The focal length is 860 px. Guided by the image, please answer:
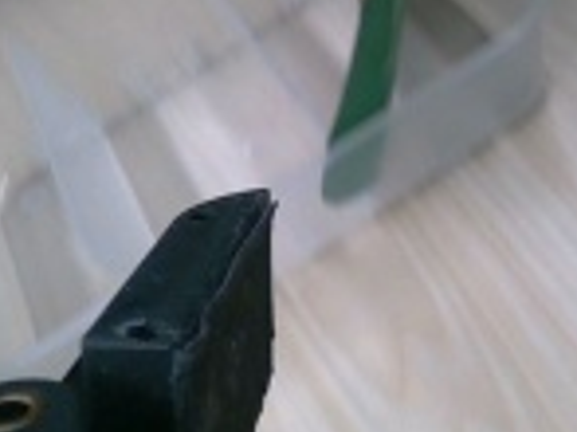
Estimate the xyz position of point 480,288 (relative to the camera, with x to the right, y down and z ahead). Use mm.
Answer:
(63, 24, 276)

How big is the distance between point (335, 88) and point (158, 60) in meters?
0.08

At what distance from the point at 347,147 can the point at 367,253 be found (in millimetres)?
54

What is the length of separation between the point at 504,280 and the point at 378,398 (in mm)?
56

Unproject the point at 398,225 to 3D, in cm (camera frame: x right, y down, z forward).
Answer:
(4.0, 0.3, 30.1)

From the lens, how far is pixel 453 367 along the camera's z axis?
10.44 inches

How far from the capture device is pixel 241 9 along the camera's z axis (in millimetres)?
376

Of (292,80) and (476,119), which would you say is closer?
(476,119)

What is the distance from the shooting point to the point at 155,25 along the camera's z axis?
36.5cm

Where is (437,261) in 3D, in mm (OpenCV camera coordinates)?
(51, 15, 287)

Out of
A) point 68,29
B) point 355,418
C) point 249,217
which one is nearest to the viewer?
point 249,217

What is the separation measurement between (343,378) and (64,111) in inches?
6.91

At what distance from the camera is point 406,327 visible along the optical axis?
10.98 inches

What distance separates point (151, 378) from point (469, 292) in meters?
0.22

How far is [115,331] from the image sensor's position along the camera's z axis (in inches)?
2.95

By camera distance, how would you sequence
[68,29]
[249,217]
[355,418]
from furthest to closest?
[68,29]
[355,418]
[249,217]

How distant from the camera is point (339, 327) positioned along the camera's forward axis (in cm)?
28.9

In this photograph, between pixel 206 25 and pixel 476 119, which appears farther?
pixel 206 25

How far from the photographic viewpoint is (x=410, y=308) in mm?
282

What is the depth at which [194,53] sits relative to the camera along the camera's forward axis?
14.96 inches

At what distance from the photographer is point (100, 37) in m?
0.36

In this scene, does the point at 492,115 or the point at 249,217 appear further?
the point at 492,115
